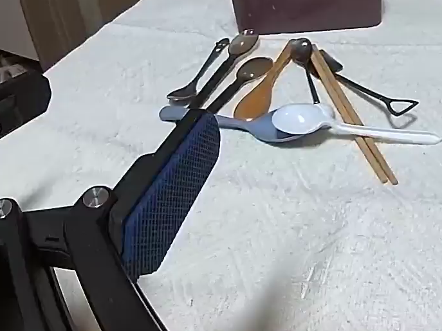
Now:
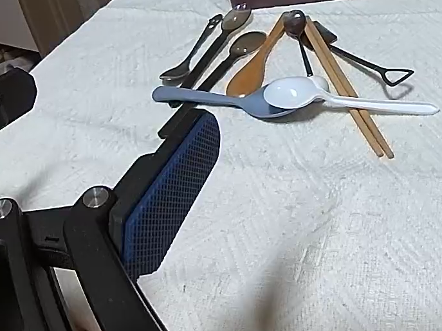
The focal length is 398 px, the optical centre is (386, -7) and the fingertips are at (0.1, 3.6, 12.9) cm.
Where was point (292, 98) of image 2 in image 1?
[299, 124]
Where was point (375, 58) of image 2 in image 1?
[380, 88]
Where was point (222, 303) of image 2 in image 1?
[229, 317]
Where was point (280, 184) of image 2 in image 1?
[287, 205]
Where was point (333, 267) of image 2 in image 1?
[338, 285]
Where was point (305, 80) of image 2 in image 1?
[312, 106]
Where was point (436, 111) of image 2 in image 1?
[439, 141]
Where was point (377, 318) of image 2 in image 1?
out of view
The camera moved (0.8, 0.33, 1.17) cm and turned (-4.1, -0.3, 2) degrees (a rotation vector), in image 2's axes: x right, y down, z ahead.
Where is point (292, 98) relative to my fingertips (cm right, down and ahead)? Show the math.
Same point in image 1: (299, 124)
Lens distortion: small
With the camera's turn undone = (299, 124) rotated by (4.1, 0.3, -2) degrees = (307, 96)
Disparity in x = 307 - 292 = 15 px
Pixels from centre = 307 - 386 = -79 px
Depth = (focal length · move right - pixels from centre · move ahead) / disparity = (398 · 0.8 - (-79) · 1.17) / 15 = (318.4 - (-92.43)) / 15 = 410.83 / 15 = 27.4 cm
Right of the camera ≈ -6.7 cm
Down from the camera ≈ 7.6 cm
Offset = (right, down, depth) - fingertips = (-6.7, 7.6, 27.4) - (0.1, 3.6, 12.9) = (-6.8, 4.0, 14.5) cm
Between the fingers? no
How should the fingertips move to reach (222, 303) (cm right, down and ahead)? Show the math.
Same point in image 1: (229, 317)
Lens distortion: too large to triangulate
Depth by eye ≈ 14.6 cm
Right of the camera ≈ -8.5 cm
Down from the camera ≈ 16.1 cm
Offset = (right, down, depth) - fingertips = (-8.5, 16.1, 14.6) - (0.1, 3.6, 12.9) = (-8.6, 12.5, 1.7) cm
Between the fingers? no
